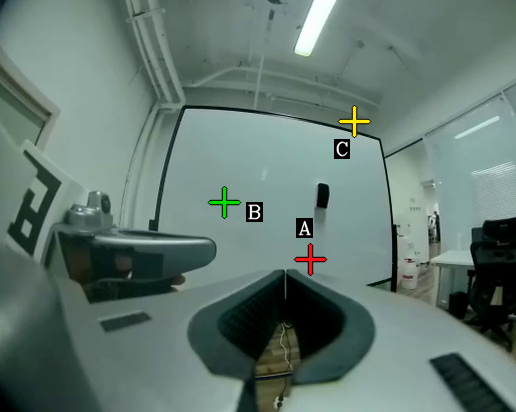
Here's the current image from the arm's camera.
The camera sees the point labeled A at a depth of 60.6 cm.
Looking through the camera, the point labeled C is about 241.7 cm away.
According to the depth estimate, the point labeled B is 62.1 cm from the camera.
